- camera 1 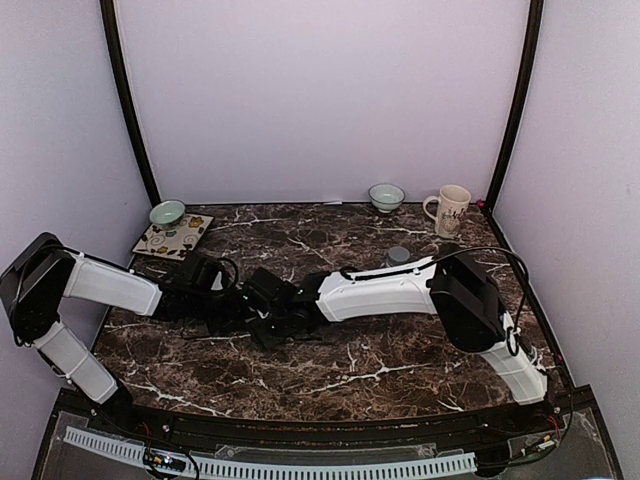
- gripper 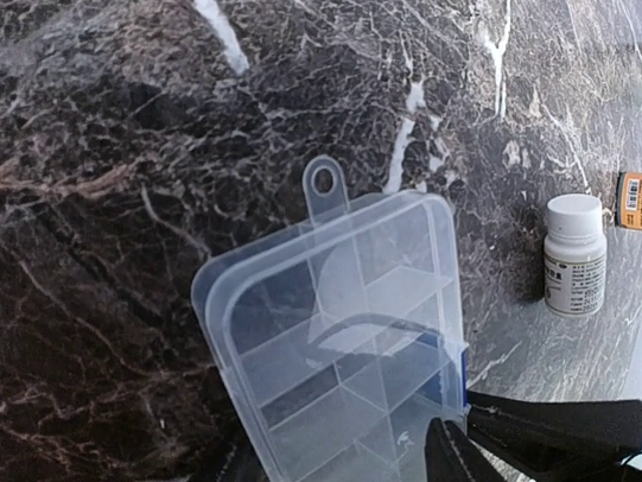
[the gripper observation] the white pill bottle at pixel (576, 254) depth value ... 17cm
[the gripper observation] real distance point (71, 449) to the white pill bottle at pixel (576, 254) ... 20cm
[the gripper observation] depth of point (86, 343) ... 7cm
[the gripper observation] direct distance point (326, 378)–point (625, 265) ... 41cm
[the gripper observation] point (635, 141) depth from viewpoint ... 34cm
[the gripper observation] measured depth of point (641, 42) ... 37cm
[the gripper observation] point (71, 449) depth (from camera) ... 7cm
